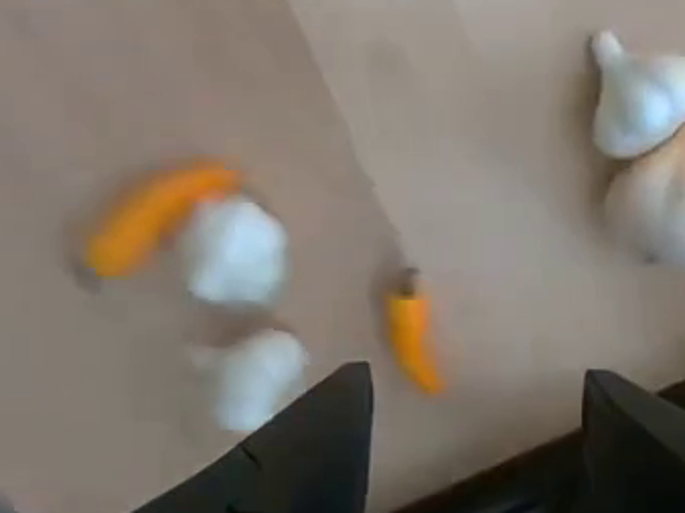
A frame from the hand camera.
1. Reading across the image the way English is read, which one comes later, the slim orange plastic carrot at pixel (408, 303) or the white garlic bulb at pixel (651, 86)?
The white garlic bulb.
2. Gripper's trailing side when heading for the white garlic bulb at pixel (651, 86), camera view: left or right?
Left.
